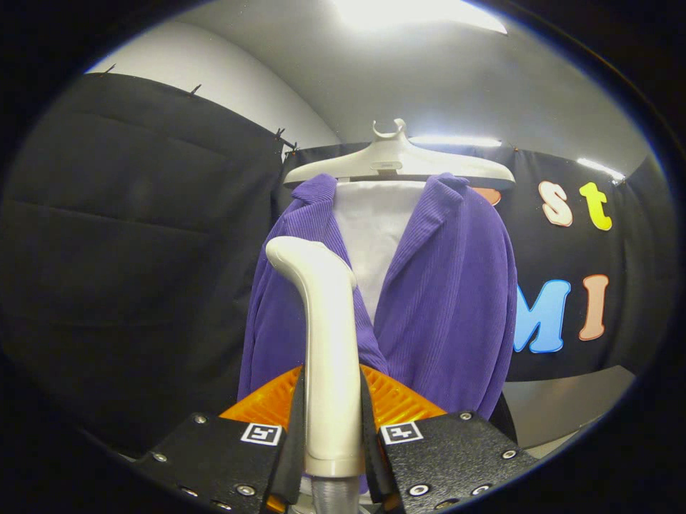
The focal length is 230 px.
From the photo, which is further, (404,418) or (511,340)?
(511,340)

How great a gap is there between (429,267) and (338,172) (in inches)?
8.89

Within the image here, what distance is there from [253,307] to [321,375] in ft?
0.862

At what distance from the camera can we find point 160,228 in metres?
0.575

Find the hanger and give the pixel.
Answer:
(399, 160)

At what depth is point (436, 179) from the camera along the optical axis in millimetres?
259

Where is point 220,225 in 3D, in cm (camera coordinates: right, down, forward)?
(-46.4, -14.0, 80.0)

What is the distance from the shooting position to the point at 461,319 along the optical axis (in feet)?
0.722

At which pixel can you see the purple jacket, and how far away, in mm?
(445, 300), 223 mm

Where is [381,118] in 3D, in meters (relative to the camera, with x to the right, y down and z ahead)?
(0.510, -1.998, 2.438)

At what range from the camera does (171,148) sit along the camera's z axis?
1.950 feet

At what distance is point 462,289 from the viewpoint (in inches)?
8.95

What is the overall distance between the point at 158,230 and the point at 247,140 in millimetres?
690

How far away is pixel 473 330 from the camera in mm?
213

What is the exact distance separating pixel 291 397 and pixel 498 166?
0.395m

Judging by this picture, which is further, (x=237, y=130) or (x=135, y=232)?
(x=237, y=130)

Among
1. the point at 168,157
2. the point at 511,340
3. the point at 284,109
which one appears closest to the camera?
the point at 511,340

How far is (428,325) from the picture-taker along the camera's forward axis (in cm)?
22.6

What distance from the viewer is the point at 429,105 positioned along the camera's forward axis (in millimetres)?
1978

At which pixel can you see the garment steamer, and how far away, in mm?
(326, 343), 119 mm
